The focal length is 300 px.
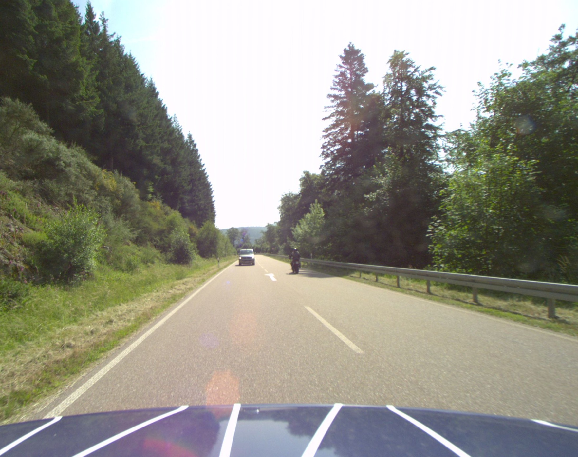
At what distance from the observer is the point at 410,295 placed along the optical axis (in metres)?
11.0

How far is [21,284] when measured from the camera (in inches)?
323

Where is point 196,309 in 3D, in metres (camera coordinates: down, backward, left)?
(2.44, -8.53, 2.86)

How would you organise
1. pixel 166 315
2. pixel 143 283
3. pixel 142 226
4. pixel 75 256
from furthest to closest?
pixel 142 226, pixel 143 283, pixel 75 256, pixel 166 315

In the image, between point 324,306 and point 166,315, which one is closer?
point 166,315

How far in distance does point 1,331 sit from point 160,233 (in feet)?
85.1

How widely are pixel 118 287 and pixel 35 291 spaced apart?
2.92 m

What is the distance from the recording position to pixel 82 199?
56.1 ft

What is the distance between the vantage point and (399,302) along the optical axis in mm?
9805

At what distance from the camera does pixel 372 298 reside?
415 inches

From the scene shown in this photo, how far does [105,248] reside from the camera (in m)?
15.3

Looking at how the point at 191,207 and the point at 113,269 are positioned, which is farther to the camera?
the point at 191,207

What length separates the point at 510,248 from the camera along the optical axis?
12.5 m

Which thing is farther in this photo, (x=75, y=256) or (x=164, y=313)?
(x=75, y=256)

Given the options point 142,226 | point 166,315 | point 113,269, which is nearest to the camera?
point 166,315

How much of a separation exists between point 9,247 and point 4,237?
744mm

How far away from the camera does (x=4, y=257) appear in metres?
8.29

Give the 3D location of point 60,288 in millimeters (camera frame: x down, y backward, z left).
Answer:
(2068, -9135, 8091)

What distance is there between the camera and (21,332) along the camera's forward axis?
202 inches

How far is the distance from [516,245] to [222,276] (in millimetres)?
15128

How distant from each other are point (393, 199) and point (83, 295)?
2110cm

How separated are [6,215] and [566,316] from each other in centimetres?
1861

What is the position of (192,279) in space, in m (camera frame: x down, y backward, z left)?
(3.28, -18.15, 6.33)
